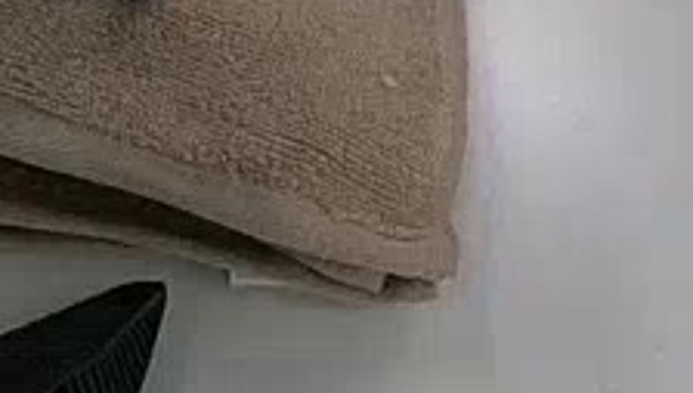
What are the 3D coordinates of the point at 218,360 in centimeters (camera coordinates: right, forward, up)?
(-3.4, 19.3, -4.4)

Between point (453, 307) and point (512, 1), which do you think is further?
point (512, 1)

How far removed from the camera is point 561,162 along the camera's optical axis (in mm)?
251

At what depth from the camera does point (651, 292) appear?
0.229 metres

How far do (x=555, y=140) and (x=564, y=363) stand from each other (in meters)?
0.088

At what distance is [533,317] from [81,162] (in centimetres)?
14.1

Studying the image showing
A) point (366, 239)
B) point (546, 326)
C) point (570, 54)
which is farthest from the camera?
point (570, 54)

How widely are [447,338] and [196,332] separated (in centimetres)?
7.3

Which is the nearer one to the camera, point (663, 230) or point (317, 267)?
point (317, 267)

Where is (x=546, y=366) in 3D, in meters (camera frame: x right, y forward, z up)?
(0.062, 0.209, -0.053)

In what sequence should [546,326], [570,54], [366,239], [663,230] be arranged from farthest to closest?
[570,54] → [663,230] → [546,326] → [366,239]

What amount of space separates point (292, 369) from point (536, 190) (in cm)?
10.9

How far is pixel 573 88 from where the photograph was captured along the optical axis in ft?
0.895

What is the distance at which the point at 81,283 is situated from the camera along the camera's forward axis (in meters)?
0.198

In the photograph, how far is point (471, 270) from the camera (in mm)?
221

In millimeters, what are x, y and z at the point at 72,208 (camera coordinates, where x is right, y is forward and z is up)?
(-74, 193, -3)

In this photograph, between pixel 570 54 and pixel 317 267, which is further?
pixel 570 54

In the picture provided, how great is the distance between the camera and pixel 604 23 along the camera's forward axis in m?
0.299

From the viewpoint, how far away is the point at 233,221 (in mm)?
185

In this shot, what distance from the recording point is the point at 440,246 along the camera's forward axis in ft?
0.649

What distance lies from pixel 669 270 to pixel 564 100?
0.079 meters

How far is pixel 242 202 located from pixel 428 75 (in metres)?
0.086

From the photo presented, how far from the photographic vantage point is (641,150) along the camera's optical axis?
0.262 metres
